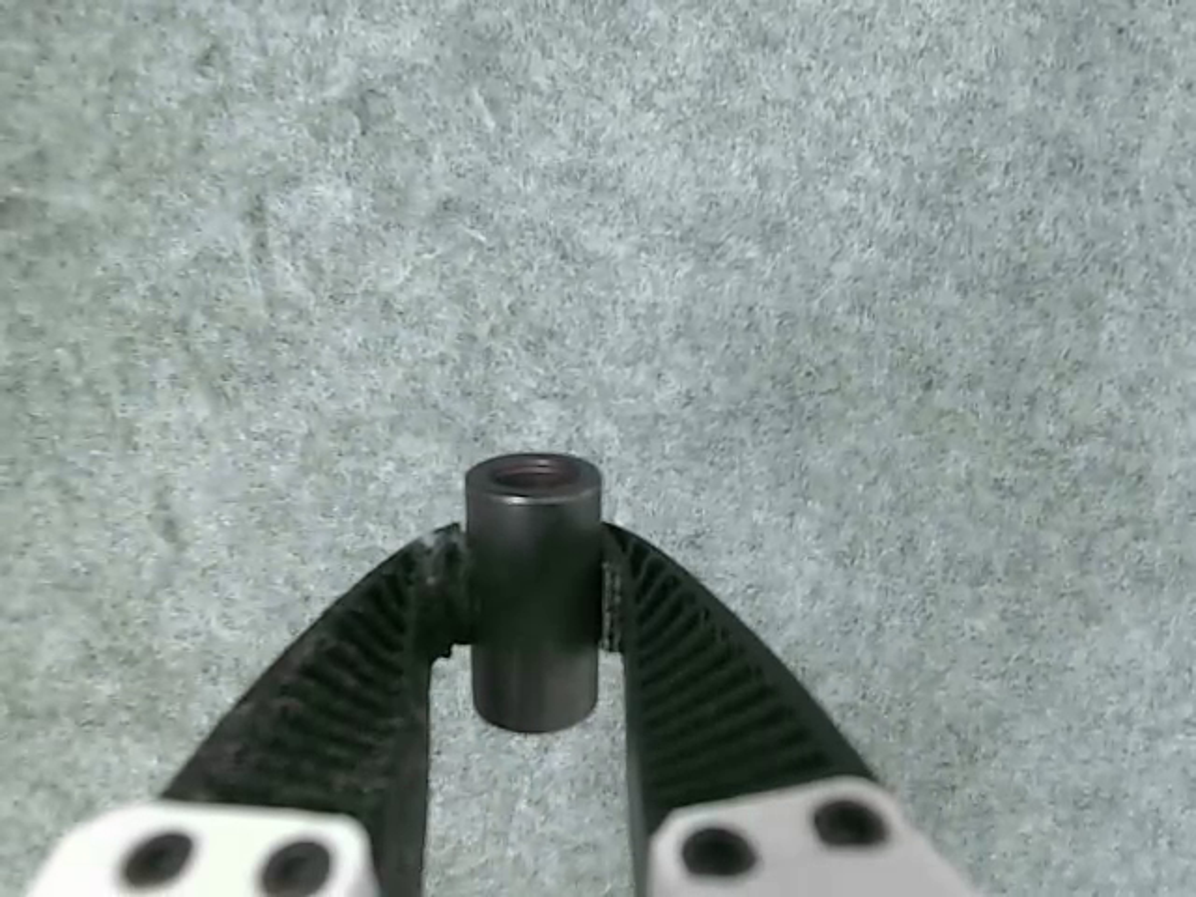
How wide is the black sleeve, for grasping purposes? Give it in m. Roughly is fine. Format: JSON -> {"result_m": 0.02}
What does the black sleeve measure lengthwise? Give it in m. Roughly is fine. Format: JSON -> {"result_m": 0.04}
